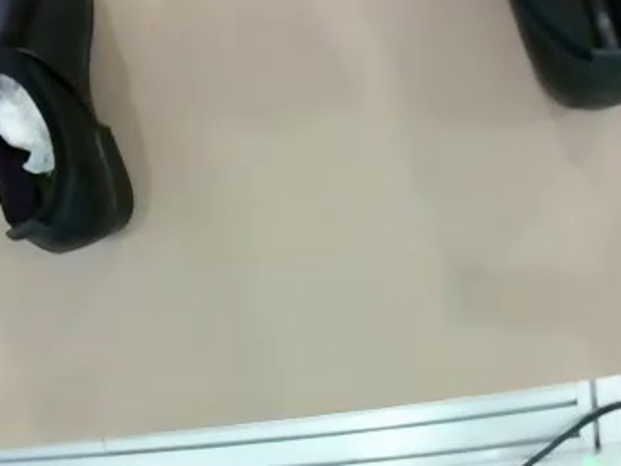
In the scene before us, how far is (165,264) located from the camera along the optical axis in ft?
1.51

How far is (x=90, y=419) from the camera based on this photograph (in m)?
0.49

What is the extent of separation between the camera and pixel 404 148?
41.3 centimetres

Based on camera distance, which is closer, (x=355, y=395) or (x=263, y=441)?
(x=355, y=395)

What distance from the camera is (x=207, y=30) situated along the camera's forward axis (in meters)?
0.43

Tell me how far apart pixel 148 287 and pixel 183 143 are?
0.11 metres

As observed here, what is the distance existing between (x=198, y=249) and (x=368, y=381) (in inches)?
5.76

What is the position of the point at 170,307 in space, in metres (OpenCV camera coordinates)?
(-0.099, 0.052, 0.463)

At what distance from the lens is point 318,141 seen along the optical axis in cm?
42.5

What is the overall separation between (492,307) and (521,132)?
0.11m

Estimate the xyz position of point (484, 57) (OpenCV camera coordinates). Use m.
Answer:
(0.108, -0.110, 0.395)

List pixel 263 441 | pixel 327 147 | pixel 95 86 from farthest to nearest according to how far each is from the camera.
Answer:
pixel 263 441
pixel 95 86
pixel 327 147

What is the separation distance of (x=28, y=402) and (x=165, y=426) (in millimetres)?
130

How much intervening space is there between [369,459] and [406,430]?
4.6 centimetres

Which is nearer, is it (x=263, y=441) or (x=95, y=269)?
(x=95, y=269)

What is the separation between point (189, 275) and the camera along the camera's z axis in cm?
45.7

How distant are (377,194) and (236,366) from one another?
155 mm

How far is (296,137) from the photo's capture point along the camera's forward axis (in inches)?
16.87

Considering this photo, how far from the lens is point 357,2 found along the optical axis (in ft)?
1.34

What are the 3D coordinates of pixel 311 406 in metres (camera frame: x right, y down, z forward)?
(0.001, 0.119, 0.445)

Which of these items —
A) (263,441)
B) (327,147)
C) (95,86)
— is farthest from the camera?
(263,441)

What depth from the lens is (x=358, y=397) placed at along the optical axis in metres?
0.44

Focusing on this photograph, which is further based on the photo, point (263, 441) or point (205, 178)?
point (263, 441)
